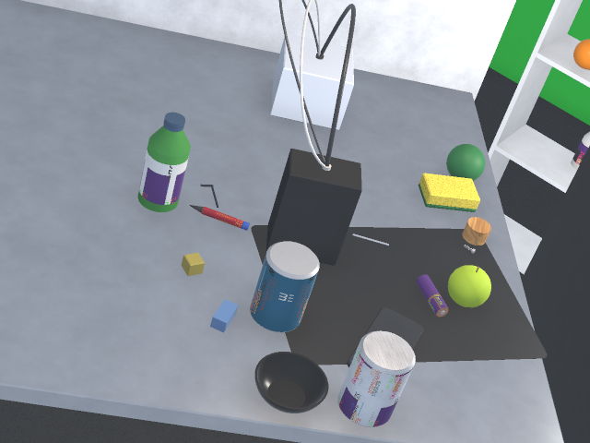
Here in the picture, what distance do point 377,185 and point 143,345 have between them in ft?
1.871

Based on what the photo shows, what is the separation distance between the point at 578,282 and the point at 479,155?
48.3 cm

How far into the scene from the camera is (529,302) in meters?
2.421

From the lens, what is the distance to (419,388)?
4.874ft

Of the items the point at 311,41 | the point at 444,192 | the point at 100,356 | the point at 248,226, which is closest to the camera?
the point at 100,356

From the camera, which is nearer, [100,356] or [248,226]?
[100,356]

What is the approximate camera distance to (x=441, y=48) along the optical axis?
6.821 ft

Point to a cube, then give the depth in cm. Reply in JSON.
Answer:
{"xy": [193, 264], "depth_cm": 153.1}

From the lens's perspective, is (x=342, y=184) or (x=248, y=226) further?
(x=248, y=226)

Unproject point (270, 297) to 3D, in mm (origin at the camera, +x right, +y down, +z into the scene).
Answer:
(-33, 102, 1461)

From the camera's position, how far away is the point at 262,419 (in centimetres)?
137.5

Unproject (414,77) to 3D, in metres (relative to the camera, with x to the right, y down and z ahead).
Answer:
(0.233, -0.281, 2.119)

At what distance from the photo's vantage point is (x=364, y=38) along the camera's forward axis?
2062 millimetres

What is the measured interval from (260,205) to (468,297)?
35.5 centimetres

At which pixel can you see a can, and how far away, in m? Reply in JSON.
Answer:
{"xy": [376, 378], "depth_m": 1.348}

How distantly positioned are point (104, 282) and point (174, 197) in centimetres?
19.9

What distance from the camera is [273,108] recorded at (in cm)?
189.8

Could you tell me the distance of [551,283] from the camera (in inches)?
91.37

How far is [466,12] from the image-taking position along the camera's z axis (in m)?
2.031
